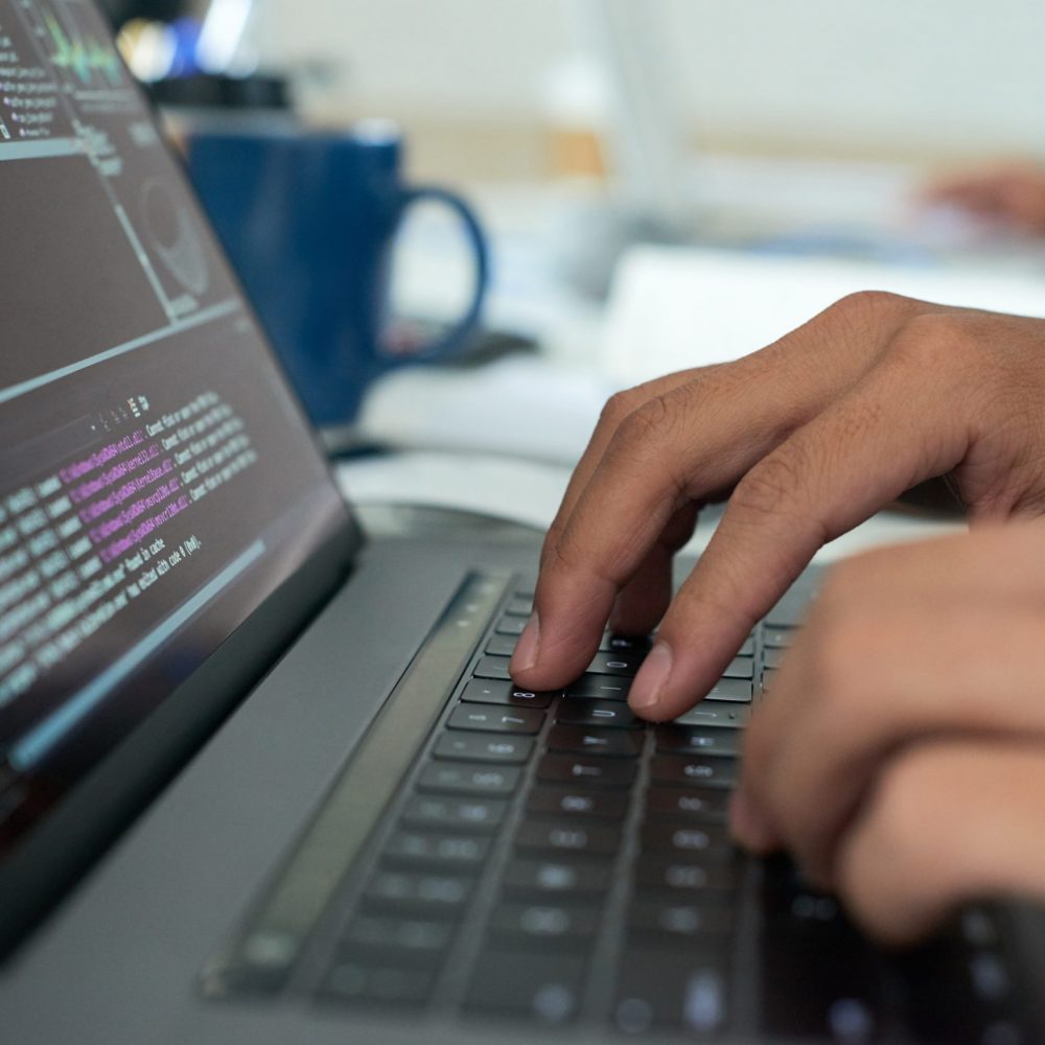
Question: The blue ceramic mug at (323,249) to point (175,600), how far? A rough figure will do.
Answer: 243 mm.

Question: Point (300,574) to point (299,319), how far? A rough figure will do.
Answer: 181 mm.

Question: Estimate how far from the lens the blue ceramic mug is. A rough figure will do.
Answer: 584 mm.

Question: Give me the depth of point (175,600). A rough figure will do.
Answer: 362 mm.

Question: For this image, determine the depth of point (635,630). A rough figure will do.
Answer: 406 mm.

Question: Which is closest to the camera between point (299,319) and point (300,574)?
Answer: Point (300,574).

